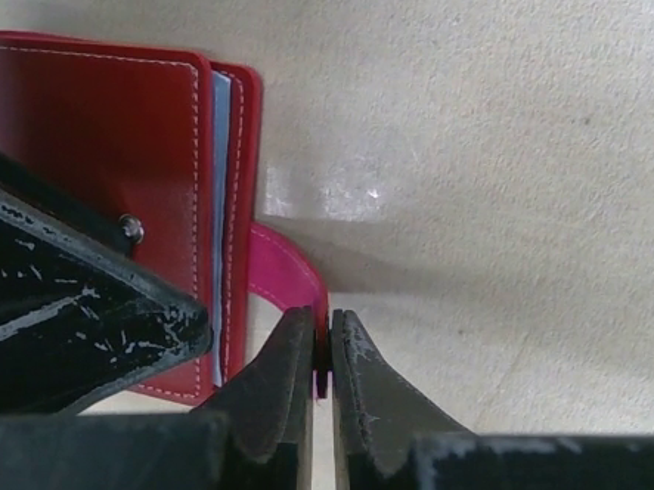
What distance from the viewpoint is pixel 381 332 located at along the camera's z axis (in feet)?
0.591

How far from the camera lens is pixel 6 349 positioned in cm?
11.8

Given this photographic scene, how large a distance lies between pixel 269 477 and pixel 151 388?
171mm

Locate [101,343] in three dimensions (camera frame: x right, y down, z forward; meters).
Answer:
(-0.045, 0.020, 0.130)

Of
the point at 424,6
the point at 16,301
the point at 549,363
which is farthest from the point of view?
the point at 549,363

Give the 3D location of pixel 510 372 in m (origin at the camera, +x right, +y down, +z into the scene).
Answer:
(0.049, 0.034, 0.172)

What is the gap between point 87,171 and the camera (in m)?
0.176

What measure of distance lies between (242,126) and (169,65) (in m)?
0.024

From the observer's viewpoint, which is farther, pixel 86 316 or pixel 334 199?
pixel 334 199

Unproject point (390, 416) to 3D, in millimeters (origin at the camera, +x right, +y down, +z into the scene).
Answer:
(8, 22, 83)

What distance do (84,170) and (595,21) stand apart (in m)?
0.134

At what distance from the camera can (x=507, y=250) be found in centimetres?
16.0

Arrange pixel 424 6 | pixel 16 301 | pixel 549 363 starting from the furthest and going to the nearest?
pixel 549 363 → pixel 424 6 → pixel 16 301

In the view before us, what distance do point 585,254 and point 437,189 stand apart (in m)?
0.039

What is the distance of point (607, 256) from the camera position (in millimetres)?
153

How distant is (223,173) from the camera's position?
169 millimetres

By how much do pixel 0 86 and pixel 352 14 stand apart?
0.099 metres

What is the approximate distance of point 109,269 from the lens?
0.412 ft

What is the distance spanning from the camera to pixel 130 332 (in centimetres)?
13.4

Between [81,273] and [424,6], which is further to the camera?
[424,6]

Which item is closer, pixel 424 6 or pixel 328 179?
pixel 424 6

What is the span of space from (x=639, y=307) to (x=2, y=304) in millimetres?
140

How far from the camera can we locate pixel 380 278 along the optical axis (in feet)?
0.572
